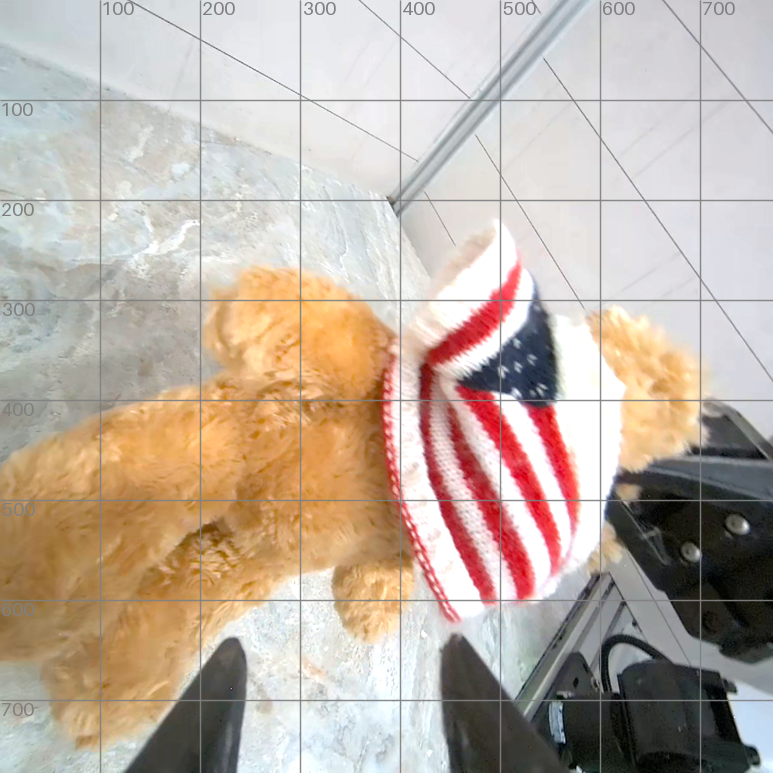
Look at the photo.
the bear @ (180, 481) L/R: Left.
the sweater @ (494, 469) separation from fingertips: 0.060 m.
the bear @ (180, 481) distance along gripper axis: 0.042 m.
